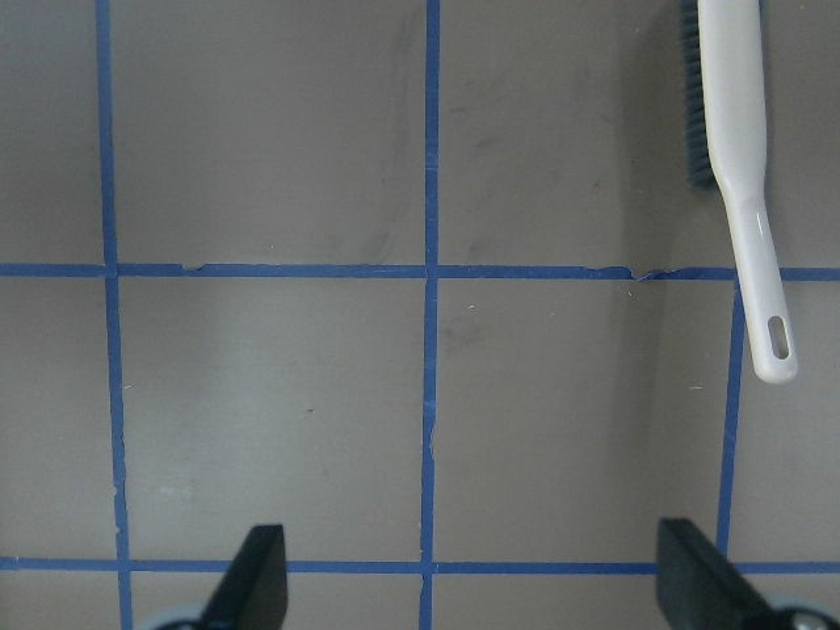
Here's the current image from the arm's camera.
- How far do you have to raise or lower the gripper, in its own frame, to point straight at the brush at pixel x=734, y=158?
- You'd move 140 millimeters up.
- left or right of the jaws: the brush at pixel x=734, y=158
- The answer is right.
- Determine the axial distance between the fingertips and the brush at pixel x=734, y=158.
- Approximately 257 millimeters.
